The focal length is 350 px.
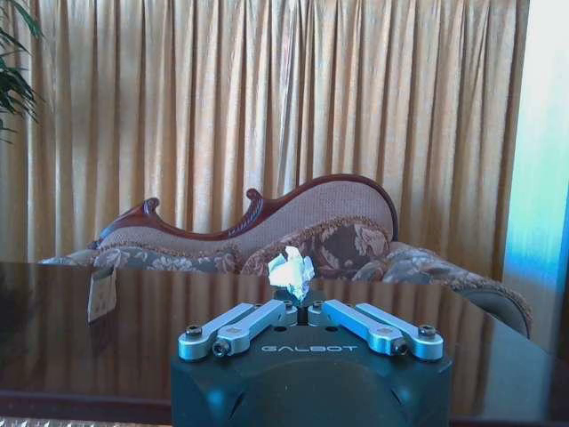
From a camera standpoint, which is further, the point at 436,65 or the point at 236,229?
the point at 436,65

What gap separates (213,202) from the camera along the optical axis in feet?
7.977

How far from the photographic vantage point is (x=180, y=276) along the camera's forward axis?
2.344 feet

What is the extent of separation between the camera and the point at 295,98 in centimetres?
236.6

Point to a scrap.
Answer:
(291, 270)

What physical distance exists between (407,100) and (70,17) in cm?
235.4

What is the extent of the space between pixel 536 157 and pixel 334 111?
4.014 feet

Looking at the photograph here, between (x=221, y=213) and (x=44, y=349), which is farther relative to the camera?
(x=221, y=213)

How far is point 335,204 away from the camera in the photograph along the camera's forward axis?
1.852 m

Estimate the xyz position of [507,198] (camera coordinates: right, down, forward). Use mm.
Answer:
(1590, -119, 2429)

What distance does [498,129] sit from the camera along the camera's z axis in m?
2.416

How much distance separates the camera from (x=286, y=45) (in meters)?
2.328

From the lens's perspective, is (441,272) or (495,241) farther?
(495,241)

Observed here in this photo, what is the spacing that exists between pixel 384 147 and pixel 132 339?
2305 millimetres

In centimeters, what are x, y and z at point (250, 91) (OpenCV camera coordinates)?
(-20.9, -85.1, 237.5)

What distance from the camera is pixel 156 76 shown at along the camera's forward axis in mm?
2361

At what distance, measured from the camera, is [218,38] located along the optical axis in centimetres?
233.4

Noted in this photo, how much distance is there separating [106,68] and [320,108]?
4.869 feet
